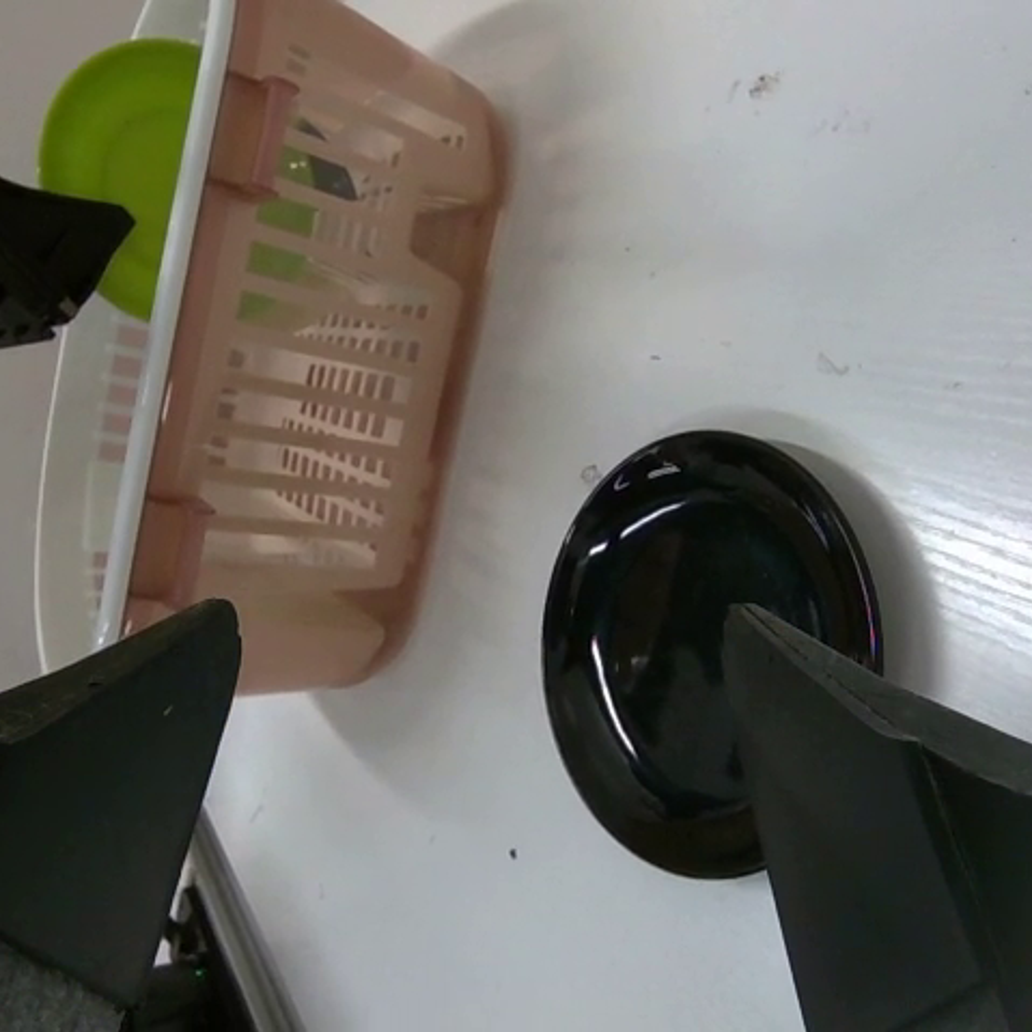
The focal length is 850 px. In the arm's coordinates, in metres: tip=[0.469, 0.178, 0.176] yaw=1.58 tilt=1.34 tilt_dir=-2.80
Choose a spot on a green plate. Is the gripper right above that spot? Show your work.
Green plate: at (115, 128)
Spot straight below the gripper: (935, 675)
Gap right in the image ≈ -0.291 m
Gap up in the image ≈ 0.297 m
Image right, in the arm's axes = (cos(yaw), sin(yaw)) = (cos(1.58), sin(1.58)) = (-0.009, 1.000)
Image up, in the arm's axes = (-sin(yaw), cos(yaw)) = (-1.000, -0.009)
Move = gap right × image right + gap up × image up = -0.291 × (-0.009, 1.000) + 0.297 × (-1.000, -0.009) = (-0.294, -0.294) m
Goal = tip + move = (0.469, 0.178) + (-0.294, -0.294) = (0.175, -0.116) m
Length of the move = √((-0.294)² + (-0.294)²) = 0.416 m
Lined up (within 0.02 m)? 0.416 ≥ 0.02, so no
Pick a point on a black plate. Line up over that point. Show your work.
Black plate: at (709, 522)
Spot straight below the gripper: (935, 675)
Gap right in the image ≈ -0.065 m
Gap up in the image ≈ 0.058 m
Image right, in the arm's axes = (cos(yaw), sin(yaw)) = (cos(1.58), sin(1.58)) = (-0.009, 1.000)
Image up, in the arm's axes = (-sin(yaw), cos(yaw)) = (-1.000, -0.009)
Move = gap right × image right + gap up × image up = -0.065 × (-0.009, 1.000) + 0.058 × (-1.000, -0.009) = (-0.057, -0.066) m
Goal = tip + move = (0.469, 0.178) + (-0.057, -0.066) = (0.412, 0.112) m
Length of the move = √((-0.057)² + (-0.066)²) = 0.087 m
Lined up before moving (within 0.02 m)? 0.087 ≥ 0.02, so no
